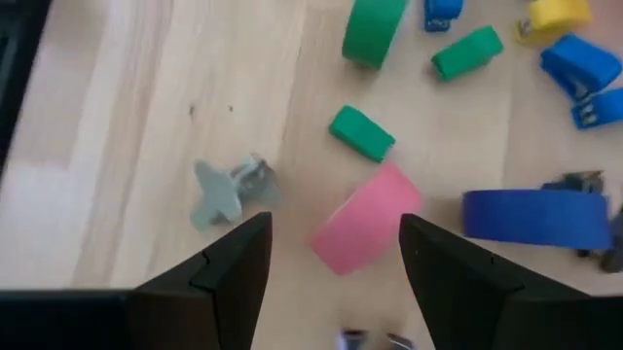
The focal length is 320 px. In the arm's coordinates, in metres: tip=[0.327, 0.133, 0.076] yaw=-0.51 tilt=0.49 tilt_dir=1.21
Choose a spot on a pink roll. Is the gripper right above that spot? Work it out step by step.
Pink roll: pixel (357, 234)
Spot straight below the gripper: (339, 225)
Gap right in the image ≈ 0.008 m
Gap up in the image ≈ -0.005 m
Image right, in the arm's axes = (cos(yaw), sin(yaw)) = (cos(-0.51), sin(-0.51)) = (0.873, -0.488)
Image up, in the arm's axes = (-sin(yaw), cos(yaw)) = (0.488, 0.873)
Move = gap right × image right + gap up × image up = 0.008 × (0.873, -0.488) + (-0.005) × (0.488, 0.873) = (0.005, -0.008) m
Target = tip + move = (0.327, 0.133) + (0.005, -0.008) = (0.332, 0.125) m
Distance to move = √(0.005² + (-0.008)²) = 0.009 m
Lined up (within 0.02 m)? 0.009 < 0.02, so yes
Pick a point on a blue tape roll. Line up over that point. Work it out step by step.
Blue tape roll: pixel (532, 217)
Spot straight below the gripper: (339, 225)
Gap right in the image ≈ 0.086 m
Gap up in the image ≈ 0.004 m
Image right, in the arm's axes = (cos(yaw), sin(yaw)) = (cos(-0.51), sin(-0.51)) = (0.873, -0.488)
Image up, in the arm's axes = (-sin(yaw), cos(yaw)) = (0.488, 0.873)
Move = gap right × image right + gap up × image up = 0.086 × (0.873, -0.488) + 0.004 × (0.488, 0.873) = (0.077, -0.038) m
Target = tip + move = (0.327, 0.133) + (0.077, -0.038) = (0.404, 0.095) m
Distance to move = √(0.077² + (-0.038)²) = 0.086 m
Lined up to begin with (within 0.02 m)? 0.086 ≥ 0.02, so no
